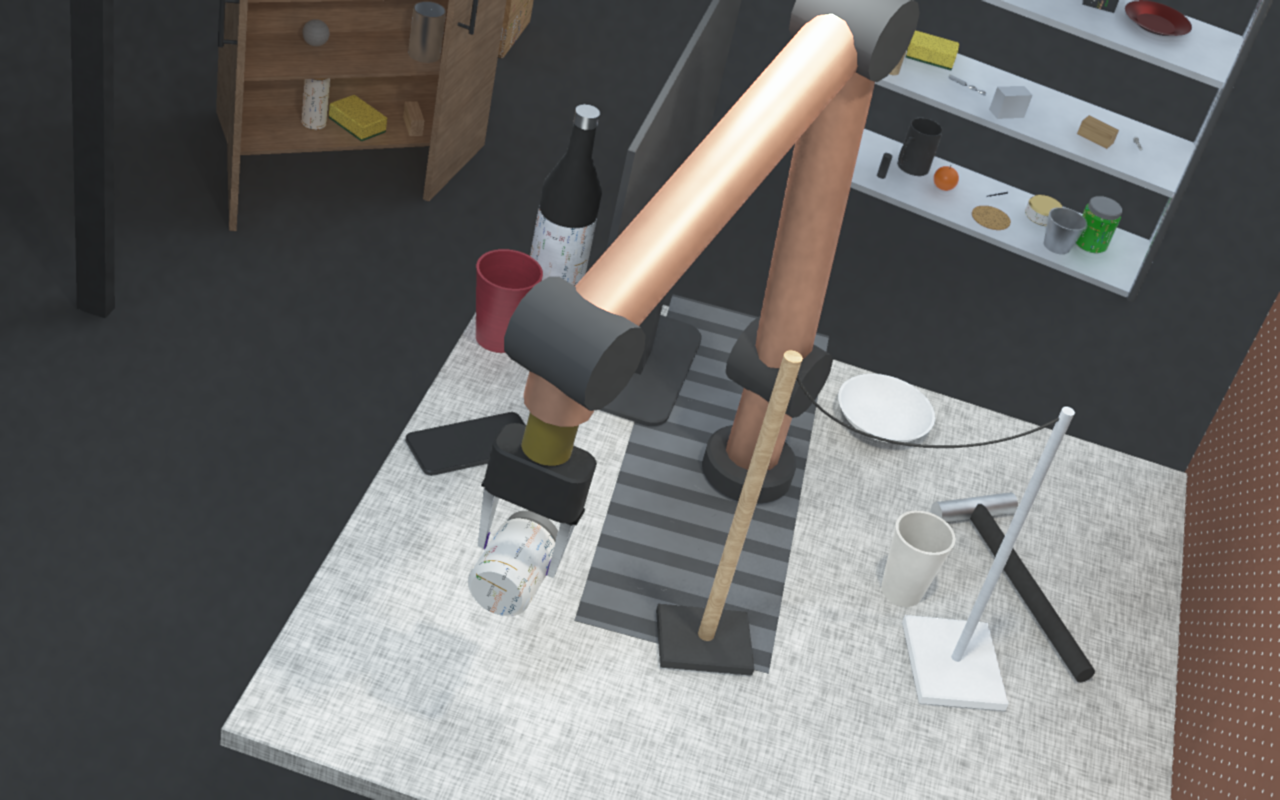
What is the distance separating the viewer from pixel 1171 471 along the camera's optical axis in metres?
2.367

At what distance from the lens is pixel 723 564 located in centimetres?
188.6

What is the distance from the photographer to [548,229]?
7.480 feet

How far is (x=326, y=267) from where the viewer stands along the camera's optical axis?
356.3 cm

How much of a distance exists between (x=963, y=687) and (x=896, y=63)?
697mm

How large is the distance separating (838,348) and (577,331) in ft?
7.155

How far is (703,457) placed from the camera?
219.4 cm

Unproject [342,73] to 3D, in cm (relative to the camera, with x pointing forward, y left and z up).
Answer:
(376.0, 62.8, 68.9)

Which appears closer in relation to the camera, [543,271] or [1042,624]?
[1042,624]

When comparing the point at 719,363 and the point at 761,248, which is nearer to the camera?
the point at 719,363

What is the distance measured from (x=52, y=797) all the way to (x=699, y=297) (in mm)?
1715

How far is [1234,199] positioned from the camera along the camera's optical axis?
444.9 centimetres

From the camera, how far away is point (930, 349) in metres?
3.734

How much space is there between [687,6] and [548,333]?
3283mm

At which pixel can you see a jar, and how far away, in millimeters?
(513, 564), 1708 millimeters

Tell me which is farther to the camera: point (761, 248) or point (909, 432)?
point (761, 248)

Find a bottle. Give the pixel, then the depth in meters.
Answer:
[569, 205], 2.247 meters

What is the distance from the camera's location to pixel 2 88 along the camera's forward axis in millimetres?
3822

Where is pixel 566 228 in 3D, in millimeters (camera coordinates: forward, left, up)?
(2270, 94, 218)
